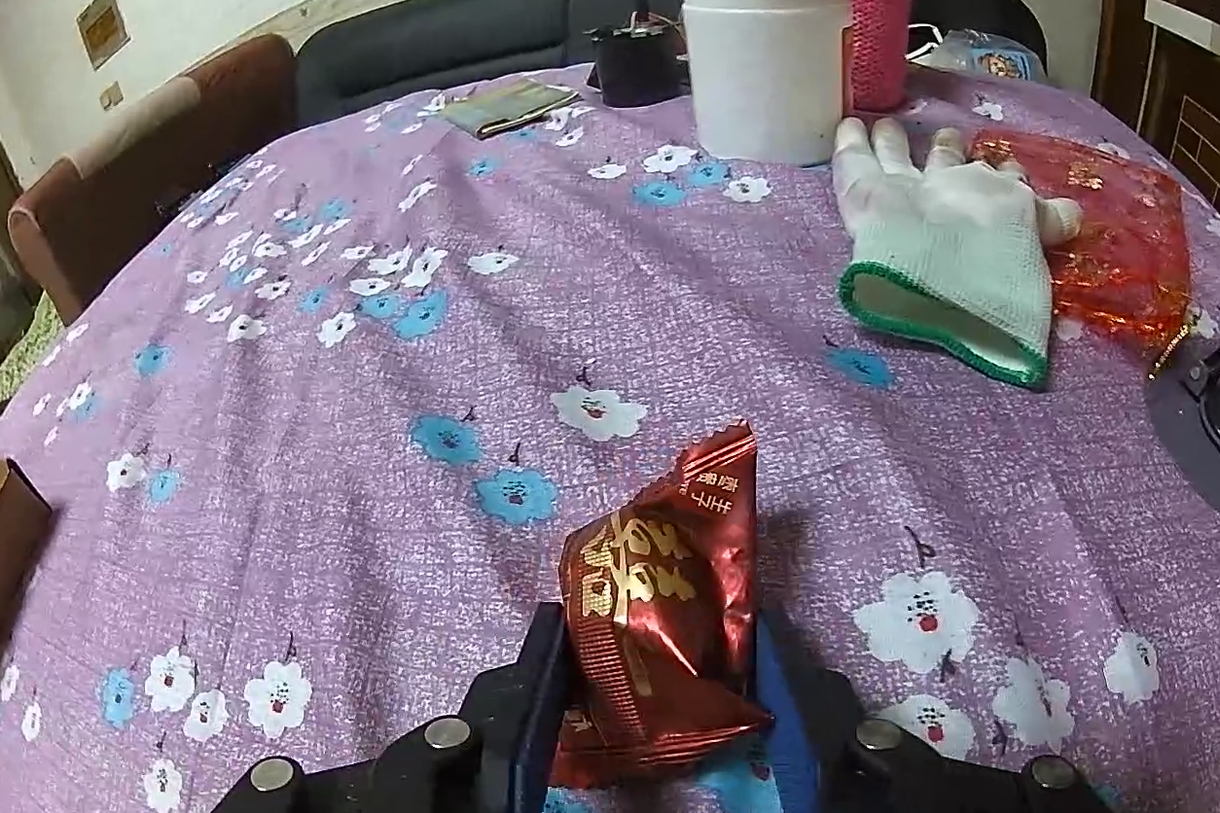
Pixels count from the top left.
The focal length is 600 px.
Hey, how wide's the red foil snack packet at pixel (656, 576)? A rough figure will do. -> 36 mm
Work out how far the red foil snack packet at pixel (656, 576) is from the camera's viewpoint. A rough figure will do. -> 108 mm
